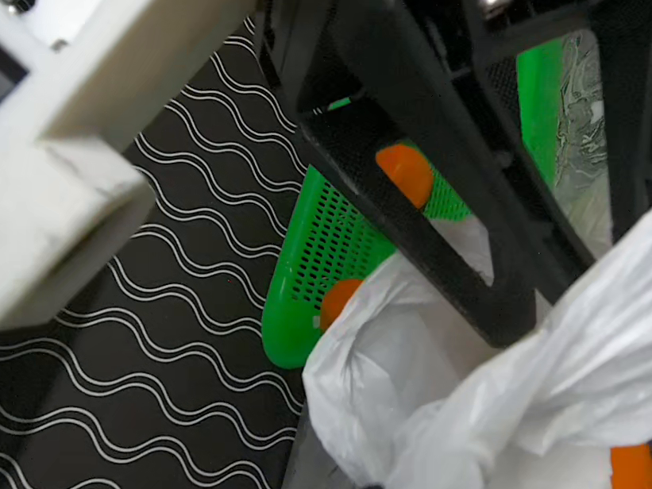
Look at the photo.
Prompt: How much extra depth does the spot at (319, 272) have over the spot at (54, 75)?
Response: 16.8 inches.

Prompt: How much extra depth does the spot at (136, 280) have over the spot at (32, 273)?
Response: 17.1 inches.

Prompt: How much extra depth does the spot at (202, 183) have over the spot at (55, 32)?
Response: 19.3 inches.

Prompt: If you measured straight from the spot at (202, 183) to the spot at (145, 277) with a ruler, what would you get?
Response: 4.4 inches.

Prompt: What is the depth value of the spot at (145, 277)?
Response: 21.1 inches.

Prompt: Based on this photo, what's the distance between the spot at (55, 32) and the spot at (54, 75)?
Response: 0.6 inches.

